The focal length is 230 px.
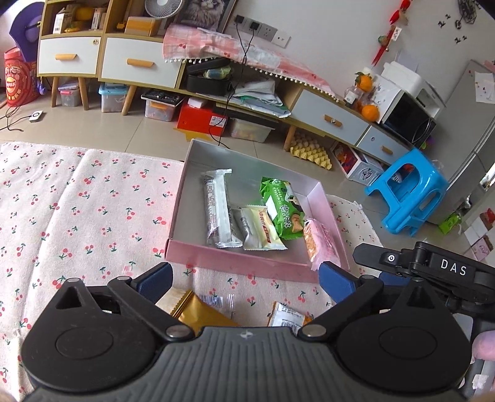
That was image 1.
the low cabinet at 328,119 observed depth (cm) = 107
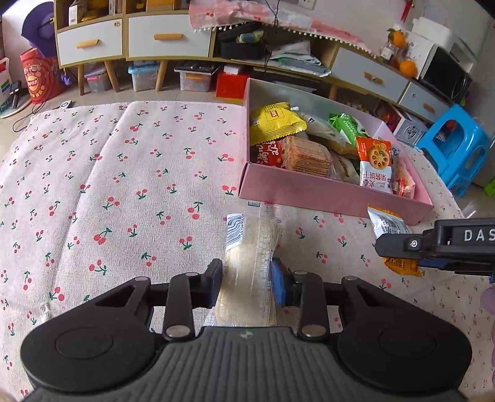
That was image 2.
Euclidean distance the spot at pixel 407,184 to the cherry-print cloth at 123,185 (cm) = 34
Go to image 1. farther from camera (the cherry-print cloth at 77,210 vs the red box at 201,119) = red box
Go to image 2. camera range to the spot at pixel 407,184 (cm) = 25
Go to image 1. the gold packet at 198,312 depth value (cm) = 20
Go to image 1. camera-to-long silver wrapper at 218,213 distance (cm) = 29
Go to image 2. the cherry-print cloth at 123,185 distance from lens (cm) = 21
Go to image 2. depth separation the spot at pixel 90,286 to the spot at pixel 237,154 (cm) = 12
